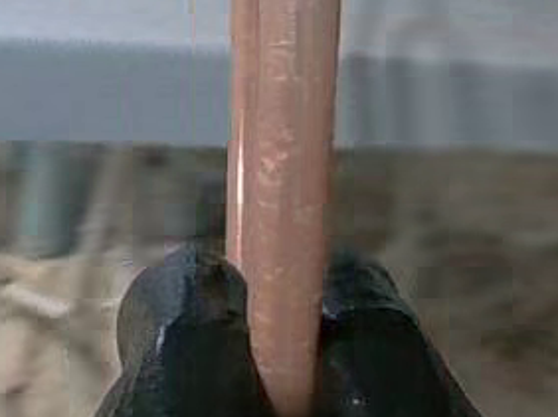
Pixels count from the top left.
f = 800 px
- depth at the surface at (285, 287): 7 cm.
- estimated depth of the surface at (16, 285): 119 cm.
- the surface at (84, 56) distance from viewpoint: 24 cm.
- point-to-point distance the surface at (20, 378)–the surface at (84, 56): 90 cm.
- depth reading for the surface at (4, 305): 115 cm.
- the surface at (20, 378) z distance from camera: 105 cm.
- the surface at (418, 44) camera range: 32 cm.
- estimated depth of the surface at (276, 97): 8 cm.
